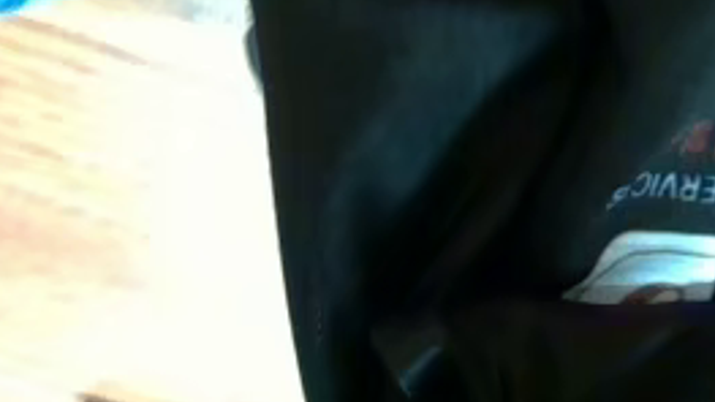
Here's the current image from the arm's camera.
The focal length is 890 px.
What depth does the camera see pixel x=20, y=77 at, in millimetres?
224

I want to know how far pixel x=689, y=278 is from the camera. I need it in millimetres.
175

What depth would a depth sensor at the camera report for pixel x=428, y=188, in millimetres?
152

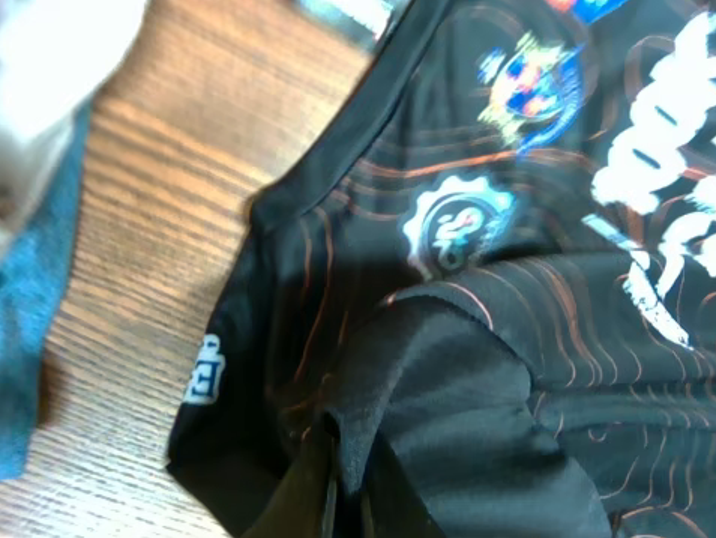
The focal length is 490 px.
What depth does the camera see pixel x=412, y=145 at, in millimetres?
193

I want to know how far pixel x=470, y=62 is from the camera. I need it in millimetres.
197

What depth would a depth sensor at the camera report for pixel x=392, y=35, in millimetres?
190

